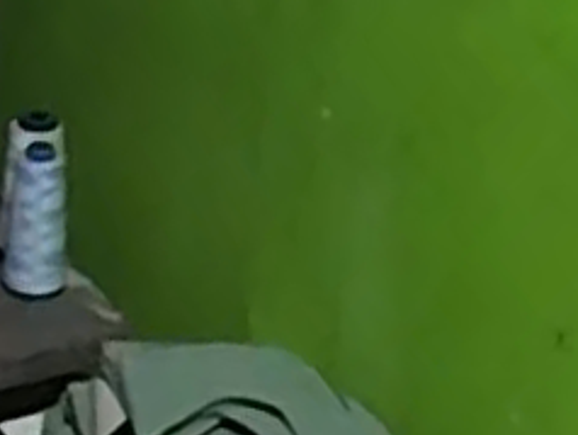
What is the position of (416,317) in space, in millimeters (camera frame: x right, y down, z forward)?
(73, 57, 880)

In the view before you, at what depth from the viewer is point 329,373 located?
941mm

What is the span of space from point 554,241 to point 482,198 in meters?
0.054

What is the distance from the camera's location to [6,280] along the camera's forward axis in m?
1.097

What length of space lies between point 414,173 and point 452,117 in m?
0.046

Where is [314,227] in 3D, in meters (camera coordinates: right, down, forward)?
(0.016, 0.006, 0.946)

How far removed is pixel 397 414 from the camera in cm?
89.4

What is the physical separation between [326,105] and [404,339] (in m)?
0.151

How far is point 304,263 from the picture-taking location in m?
0.957

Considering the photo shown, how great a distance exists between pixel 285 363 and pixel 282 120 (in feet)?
0.512

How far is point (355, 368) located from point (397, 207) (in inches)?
4.18

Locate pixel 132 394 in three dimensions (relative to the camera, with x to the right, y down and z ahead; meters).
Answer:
(-0.089, 0.101, 0.873)

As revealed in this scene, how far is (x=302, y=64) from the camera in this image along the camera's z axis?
97.3cm

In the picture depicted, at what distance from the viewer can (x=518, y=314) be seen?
0.815m

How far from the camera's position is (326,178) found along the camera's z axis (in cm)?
93.4

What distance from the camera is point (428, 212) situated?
86.5cm

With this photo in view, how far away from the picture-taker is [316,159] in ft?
3.075
